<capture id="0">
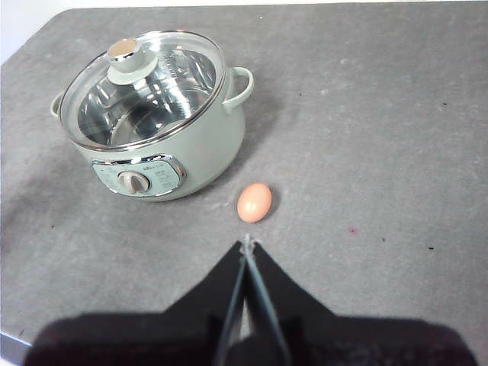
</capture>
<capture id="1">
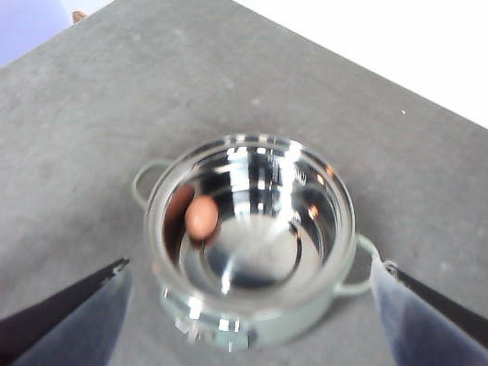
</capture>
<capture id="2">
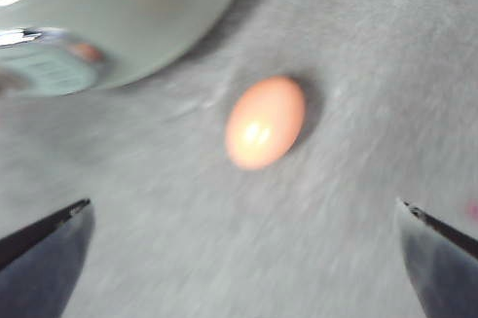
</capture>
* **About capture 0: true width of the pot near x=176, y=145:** 23.6 centimetres
